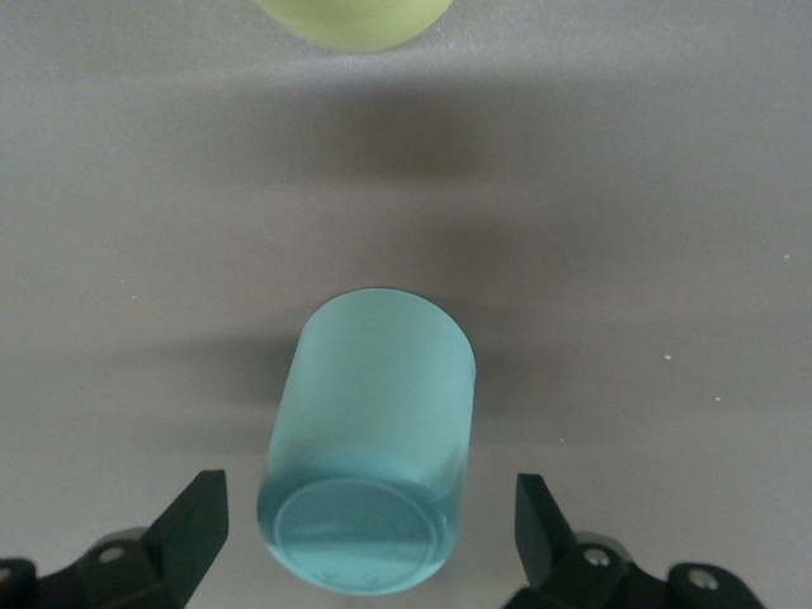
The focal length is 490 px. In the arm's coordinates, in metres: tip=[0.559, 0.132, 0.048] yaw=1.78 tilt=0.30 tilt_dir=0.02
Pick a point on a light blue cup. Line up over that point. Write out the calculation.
Light blue cup: at (359, 501)
Spot straight below the gripper: (376, 485)
Gap right in the image ≈ 0.000 m
Gap up in the image ≈ 0.025 m, ignoring height (the point only appears below the landing spot because of the viewpoint)
Image right, in the arm's axes = (cos(yaw), sin(yaw)) = (cos(1.78), sin(1.78)) = (-0.208, 0.978)
Image up, in the arm's axes = (-sin(yaw), cos(yaw)) = (-0.978, -0.208)
Move = gap right × image right + gap up × image up = 0.000 × (-0.208, 0.978) + 0.025 × (-0.978, -0.208) = (-0.024, -0.005) m
Target = tip + move = (0.559, 0.132) + (-0.024, -0.005) = (0.535, 0.127) m
Length of the move = √((-0.024)² + (-0.005)²) = 0.025 m
Already lined up (within 0.02 m)? 0.025 ≥ 0.02, so no
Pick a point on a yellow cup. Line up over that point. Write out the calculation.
Yellow cup: at (350, 26)
Spot straight below the gripper: (376, 485)
Gap right in the image ≈ -0.003 m
Gap up in the image ≈ 0.136 m
Image right, in the arm's axes = (cos(yaw), sin(yaw)) = (cos(1.78), sin(1.78)) = (-0.208, 0.978)
Image up, in the arm's axes = (-sin(yaw), cos(yaw)) = (-0.978, -0.208)
Move = gap right × image right + gap up × image up = -0.003 × (-0.208, 0.978) + 0.136 × (-0.978, -0.208) = (-0.132, -0.031) m
Target = tip + move = (0.559, 0.132) + (-0.132, -0.031) = (0.427, 0.101) m
Length of the move = √((-0.132)² + (-0.031)²) = 0.136 m
Already lined up (within 0.02 m)? 0.136 ≥ 0.02, so no
